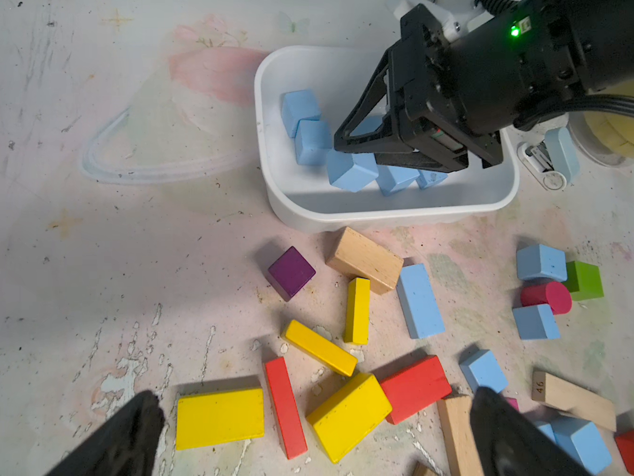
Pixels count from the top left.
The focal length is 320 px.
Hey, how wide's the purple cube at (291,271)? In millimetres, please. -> 33 millimetres
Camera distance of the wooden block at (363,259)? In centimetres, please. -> Roughly 27.7 centimetres from the viewpoint.
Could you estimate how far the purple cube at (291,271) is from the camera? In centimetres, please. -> The depth is 26.0 centimetres.
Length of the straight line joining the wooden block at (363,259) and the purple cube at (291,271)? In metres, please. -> Somewhere around 0.064 metres.
